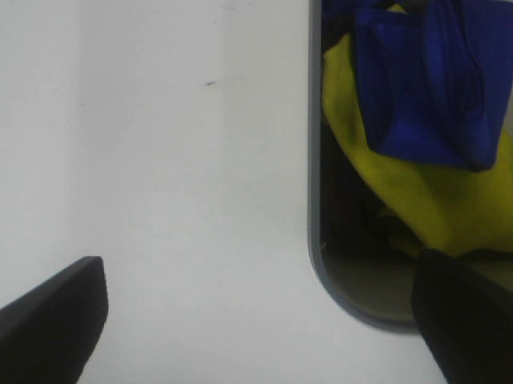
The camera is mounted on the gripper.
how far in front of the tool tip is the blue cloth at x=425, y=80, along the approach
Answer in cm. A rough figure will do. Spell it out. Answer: Twenty-four centimetres.
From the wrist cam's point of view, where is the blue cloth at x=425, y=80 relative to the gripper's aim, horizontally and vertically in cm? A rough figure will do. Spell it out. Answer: Fourteen centimetres right and three centimetres up.
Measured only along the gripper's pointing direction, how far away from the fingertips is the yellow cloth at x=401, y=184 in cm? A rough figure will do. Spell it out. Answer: Twenty-two centimetres.
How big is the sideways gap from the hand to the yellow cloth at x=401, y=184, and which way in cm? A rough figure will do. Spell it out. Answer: Thirteen centimetres right.
